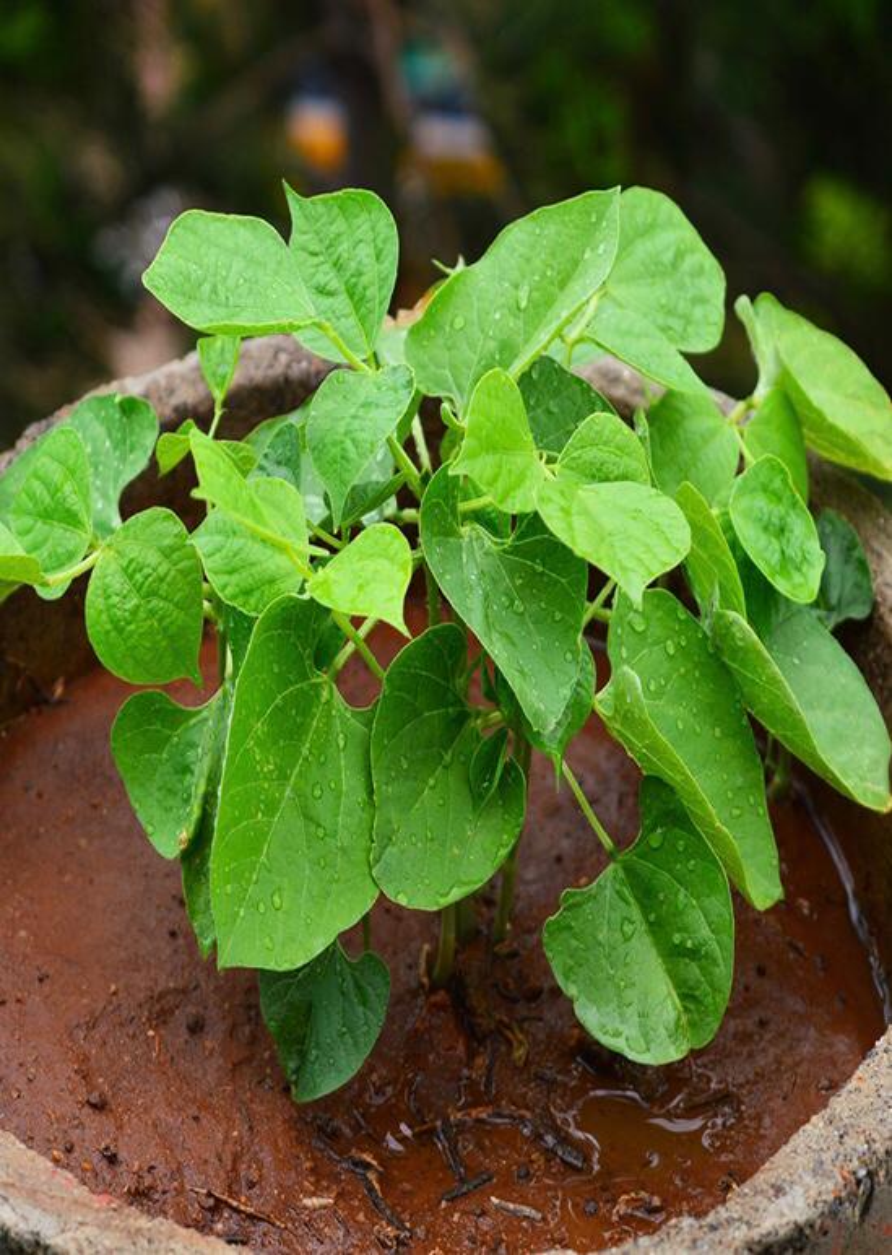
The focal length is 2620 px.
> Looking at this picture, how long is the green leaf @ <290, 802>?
From one end to the other, the green leaf @ <290, 802> is roughly 0.087 metres.
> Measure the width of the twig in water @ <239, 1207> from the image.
Side to side, the width of the twig in water @ <239, 1207> is about 0.002 metres.
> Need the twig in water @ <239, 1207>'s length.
Along its longest axis, the twig in water @ <239, 1207> measures 0.028 metres.
